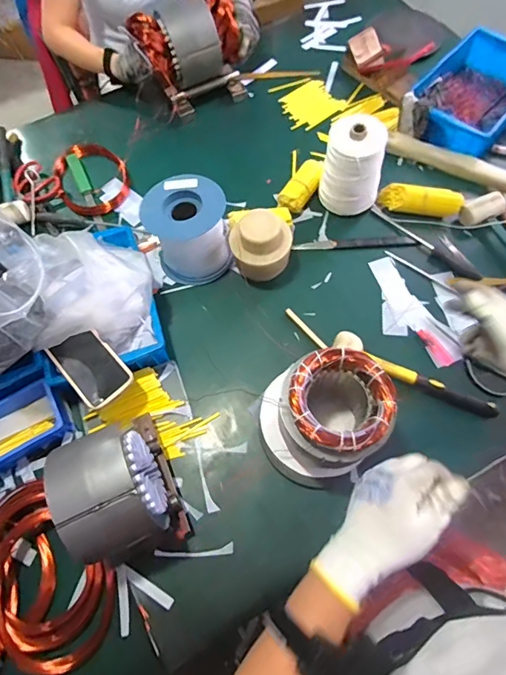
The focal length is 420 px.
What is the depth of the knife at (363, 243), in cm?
85.3
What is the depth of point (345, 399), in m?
0.568
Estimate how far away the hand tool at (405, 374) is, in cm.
71.7
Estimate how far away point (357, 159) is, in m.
0.777
